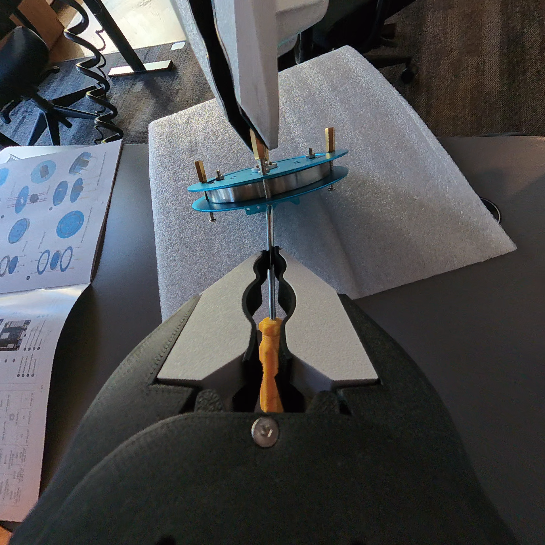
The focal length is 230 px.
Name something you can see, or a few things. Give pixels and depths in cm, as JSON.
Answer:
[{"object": "blue two-plate disc assembly", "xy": [230, 203], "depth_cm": 13.8}, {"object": "orange-handled screwdriver", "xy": [270, 362], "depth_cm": 14.7}, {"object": "dark table", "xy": [471, 354], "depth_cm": 15.0}, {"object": "brass standoff", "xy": [257, 147], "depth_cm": 12.5}, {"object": "white foam sheet", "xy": [368, 182], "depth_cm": 20.3}]

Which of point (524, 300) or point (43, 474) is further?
point (43, 474)

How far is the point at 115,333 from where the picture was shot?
8.81 inches

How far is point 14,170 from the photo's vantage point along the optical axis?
341 millimetres

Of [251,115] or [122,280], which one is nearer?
[251,115]

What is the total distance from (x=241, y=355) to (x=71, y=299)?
0.865ft

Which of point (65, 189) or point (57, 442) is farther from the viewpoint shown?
point (65, 189)

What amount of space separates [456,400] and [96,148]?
1.587 ft

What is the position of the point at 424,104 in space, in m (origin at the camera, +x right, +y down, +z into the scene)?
(0.686, -0.755, 1.030)

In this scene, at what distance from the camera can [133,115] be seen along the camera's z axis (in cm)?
155.5

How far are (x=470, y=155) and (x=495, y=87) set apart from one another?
130.4 cm

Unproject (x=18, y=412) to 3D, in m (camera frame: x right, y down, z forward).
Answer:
(-0.232, 0.128, 0.209)

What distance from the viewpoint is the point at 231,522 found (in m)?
0.039

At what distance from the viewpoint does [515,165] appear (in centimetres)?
17.9

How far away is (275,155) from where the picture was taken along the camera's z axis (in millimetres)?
237

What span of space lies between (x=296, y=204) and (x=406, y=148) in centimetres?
10.9

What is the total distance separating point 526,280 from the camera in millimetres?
155

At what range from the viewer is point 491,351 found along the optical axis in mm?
148
